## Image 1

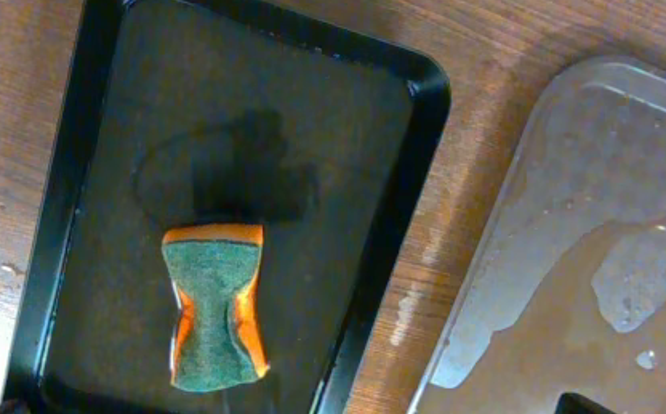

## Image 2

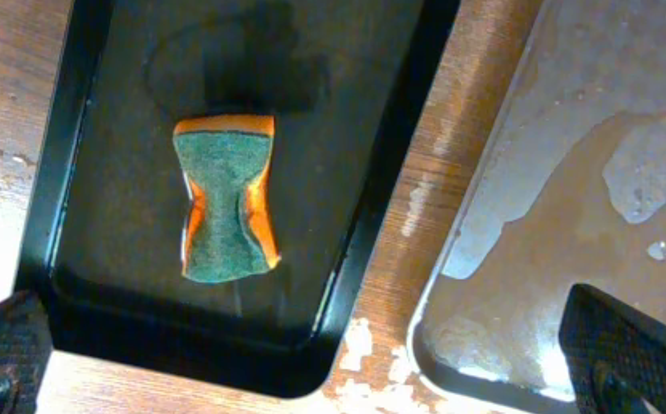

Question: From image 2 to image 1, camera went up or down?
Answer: Up.

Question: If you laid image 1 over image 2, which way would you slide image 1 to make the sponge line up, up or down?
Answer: Up.

